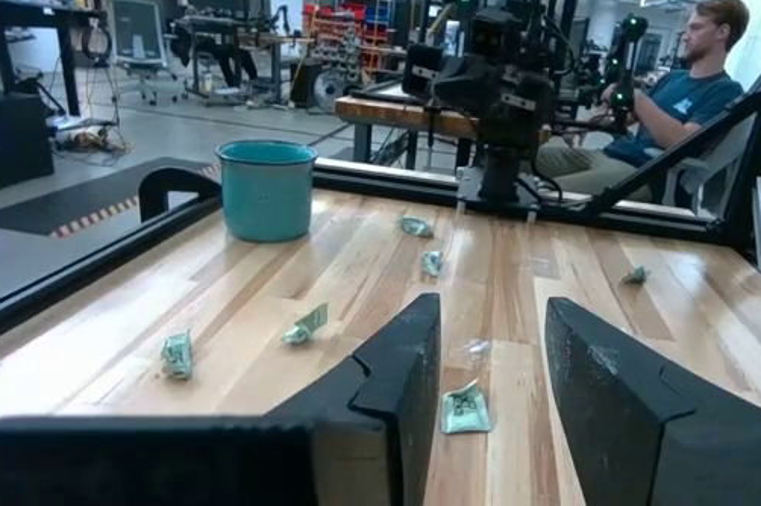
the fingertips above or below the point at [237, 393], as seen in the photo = above
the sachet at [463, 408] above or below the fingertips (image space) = below
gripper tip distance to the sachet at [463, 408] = 25.9 cm
